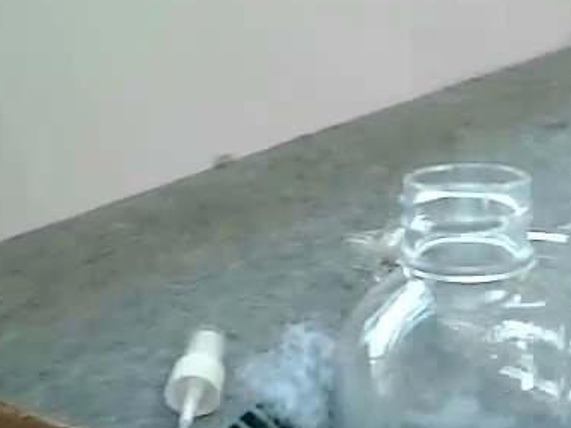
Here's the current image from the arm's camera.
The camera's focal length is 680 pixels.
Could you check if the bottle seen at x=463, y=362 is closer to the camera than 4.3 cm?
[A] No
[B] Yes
A
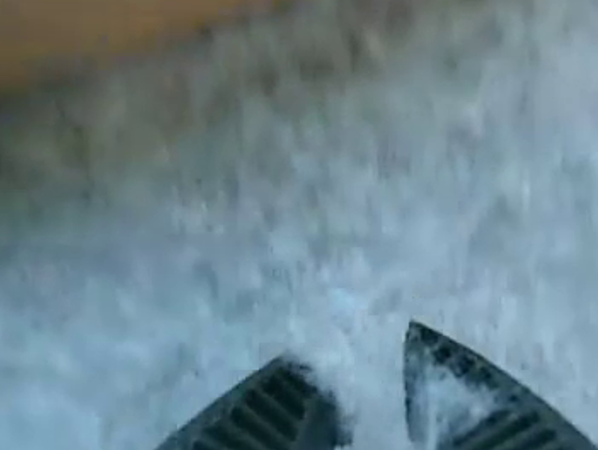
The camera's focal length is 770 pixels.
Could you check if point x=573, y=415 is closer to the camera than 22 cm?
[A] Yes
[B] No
A
